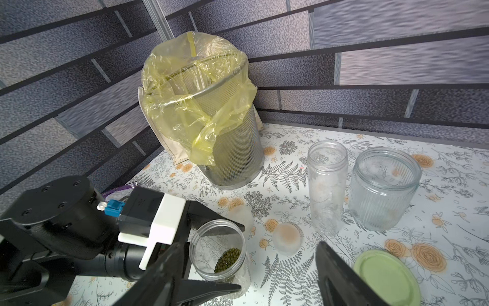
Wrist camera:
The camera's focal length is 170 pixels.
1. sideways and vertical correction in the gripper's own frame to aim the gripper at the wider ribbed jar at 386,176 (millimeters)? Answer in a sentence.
In the tool frame, pointing the fingers straight at the wider ribbed jar at 386,176 calls for a shift of 201 millimeters right and 50 millimeters down.
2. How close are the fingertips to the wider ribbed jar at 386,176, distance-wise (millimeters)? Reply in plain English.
Straight-line range from the fingertips to the wider ribbed jar at 386,176: 254 millimeters.
